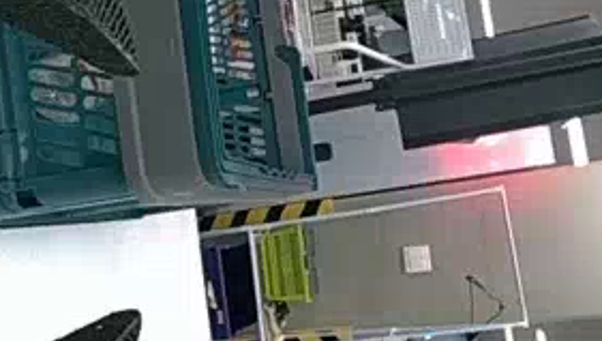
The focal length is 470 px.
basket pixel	(148,65)
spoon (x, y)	No spoon in view
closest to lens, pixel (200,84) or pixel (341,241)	Pixel (200,84)
